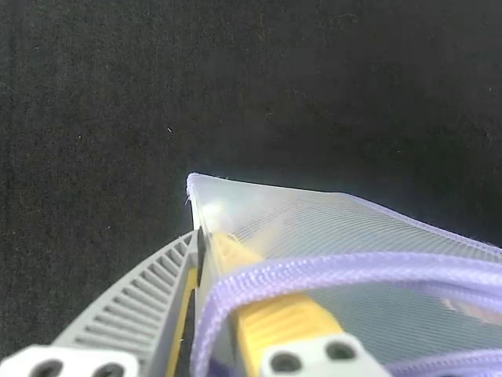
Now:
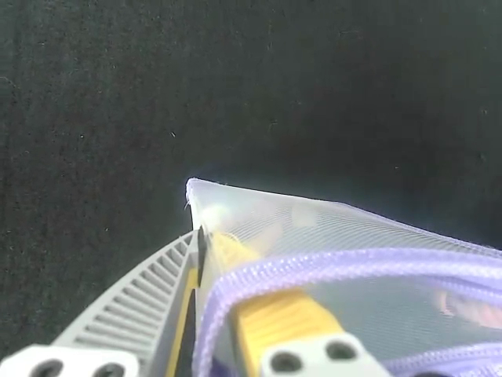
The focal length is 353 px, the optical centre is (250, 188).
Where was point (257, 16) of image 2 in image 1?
[248, 6]
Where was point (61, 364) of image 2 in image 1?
on the gripper
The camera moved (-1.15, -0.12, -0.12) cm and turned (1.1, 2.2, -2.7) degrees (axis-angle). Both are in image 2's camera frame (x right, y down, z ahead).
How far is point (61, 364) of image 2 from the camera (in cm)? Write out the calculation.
Same point in image 1: it moves with the camera, so can't triangulate
Estimated depth ≈ 7.1 cm
